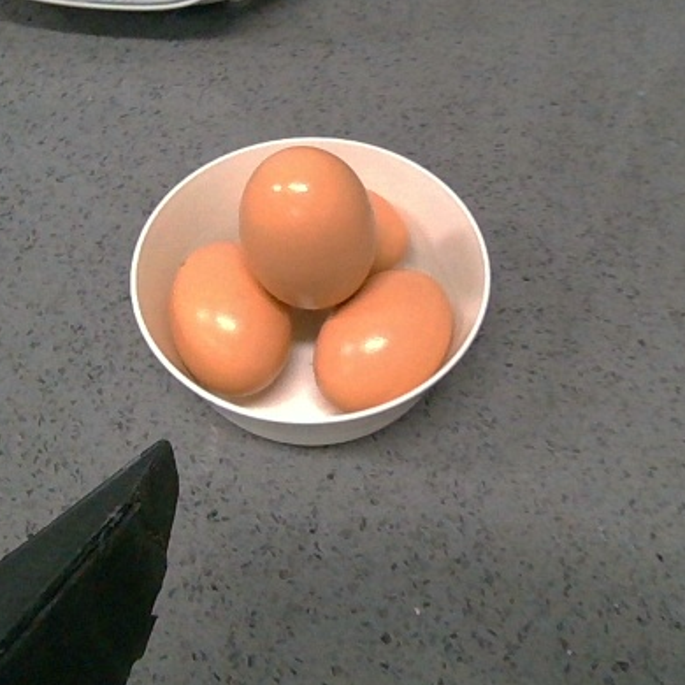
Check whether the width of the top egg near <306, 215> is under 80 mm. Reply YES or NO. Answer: YES
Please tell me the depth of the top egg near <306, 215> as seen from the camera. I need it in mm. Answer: 204 mm
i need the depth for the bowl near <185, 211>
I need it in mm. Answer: 249 mm
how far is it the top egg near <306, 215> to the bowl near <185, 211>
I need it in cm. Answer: 6.7 cm
